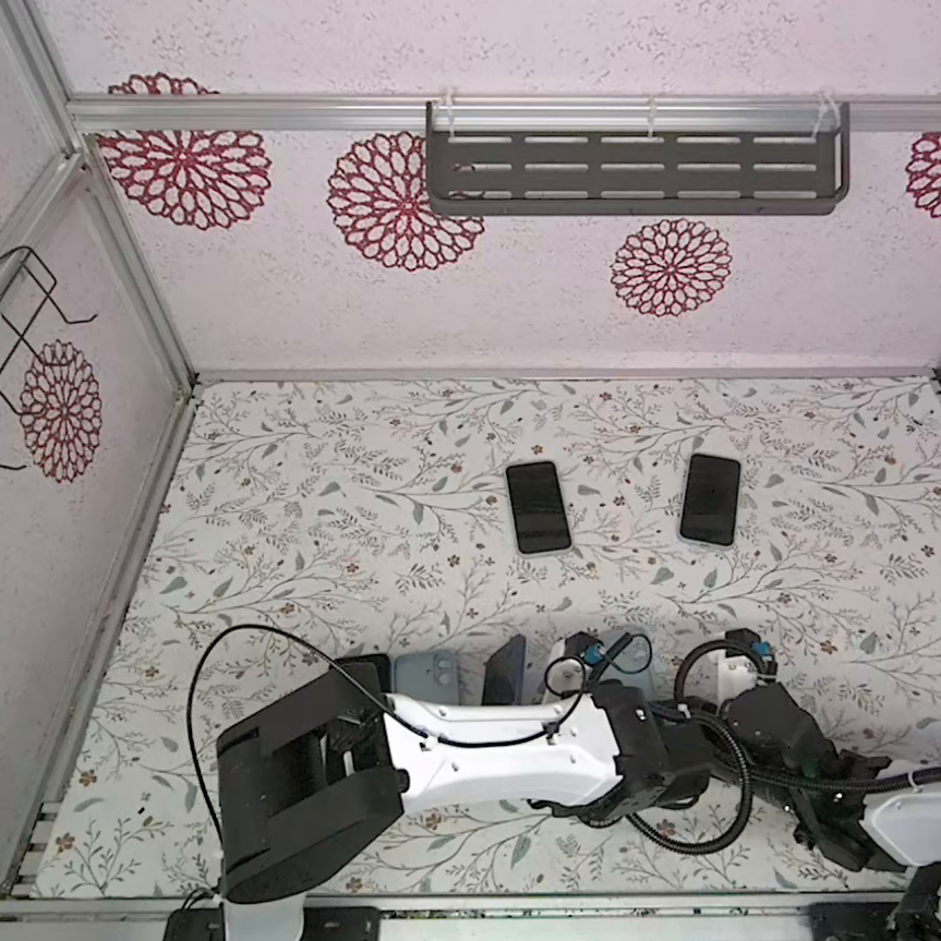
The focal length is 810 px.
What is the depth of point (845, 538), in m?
1.060
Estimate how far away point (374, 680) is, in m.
0.480
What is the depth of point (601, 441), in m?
1.158
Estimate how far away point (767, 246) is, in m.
1.124
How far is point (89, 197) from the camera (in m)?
1.002
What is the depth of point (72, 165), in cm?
94.1
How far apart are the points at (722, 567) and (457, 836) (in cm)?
44.8
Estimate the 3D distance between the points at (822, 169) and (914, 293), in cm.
32.6
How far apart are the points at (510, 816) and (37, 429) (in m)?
0.679
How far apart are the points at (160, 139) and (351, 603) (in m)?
0.607
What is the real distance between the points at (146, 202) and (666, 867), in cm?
99.7
